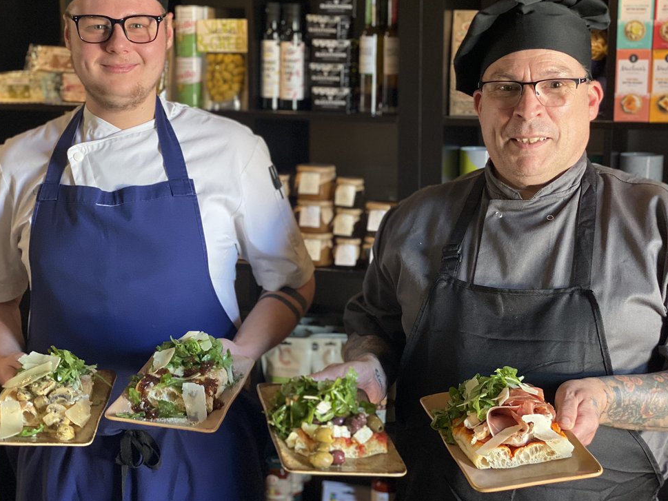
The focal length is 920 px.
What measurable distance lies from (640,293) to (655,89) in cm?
105

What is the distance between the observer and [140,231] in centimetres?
198

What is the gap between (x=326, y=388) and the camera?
5.50 feet

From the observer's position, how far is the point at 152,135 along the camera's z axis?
2.09 meters

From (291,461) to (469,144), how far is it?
64.4 inches

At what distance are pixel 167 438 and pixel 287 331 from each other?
14.8 inches

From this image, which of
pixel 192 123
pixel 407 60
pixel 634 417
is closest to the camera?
pixel 634 417

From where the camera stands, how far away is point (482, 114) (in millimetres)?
1767

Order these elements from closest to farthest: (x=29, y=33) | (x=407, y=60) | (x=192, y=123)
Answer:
(x=192, y=123) → (x=407, y=60) → (x=29, y=33)

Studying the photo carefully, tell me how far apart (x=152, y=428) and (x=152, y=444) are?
0.11 feet

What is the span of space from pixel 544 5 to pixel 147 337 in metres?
1.06

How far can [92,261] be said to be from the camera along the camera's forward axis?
198cm

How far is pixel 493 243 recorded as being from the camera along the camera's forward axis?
1.77 metres

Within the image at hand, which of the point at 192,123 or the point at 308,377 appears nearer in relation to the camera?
the point at 308,377

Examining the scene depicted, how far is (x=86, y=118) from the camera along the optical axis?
213 cm

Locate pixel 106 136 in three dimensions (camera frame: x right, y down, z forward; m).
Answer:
(-0.51, -0.26, 2.08)

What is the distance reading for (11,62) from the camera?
10.4ft

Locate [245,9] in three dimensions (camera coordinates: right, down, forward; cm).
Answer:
(-27, -73, 277)

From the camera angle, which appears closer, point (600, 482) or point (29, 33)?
point (600, 482)

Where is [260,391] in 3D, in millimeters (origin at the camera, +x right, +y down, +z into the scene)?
(-144, 274, 1809)

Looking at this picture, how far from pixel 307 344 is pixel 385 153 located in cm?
75

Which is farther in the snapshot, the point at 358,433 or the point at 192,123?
the point at 192,123

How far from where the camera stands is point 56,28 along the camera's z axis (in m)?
3.36
